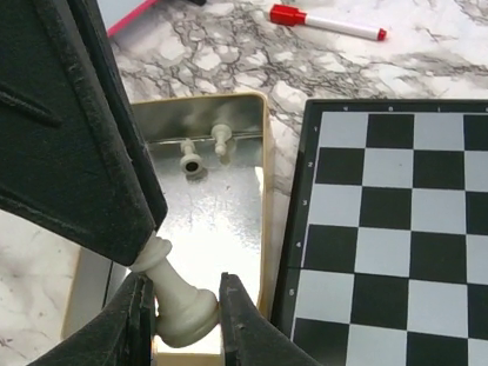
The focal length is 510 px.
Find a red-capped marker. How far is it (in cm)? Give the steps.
Position in the image: (286, 15)
Endpoints: (270, 11), (384, 39)
Size in the image = √((384 - 270)² + (39 - 11)²) = 117 px
True size ≈ 10.3 cm
Distance = focal length · true size / size in the image = 510 · 10.3 / 117 = 44.9 cm
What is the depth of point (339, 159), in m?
0.356
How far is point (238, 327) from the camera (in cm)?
10.0
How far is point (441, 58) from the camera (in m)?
0.401
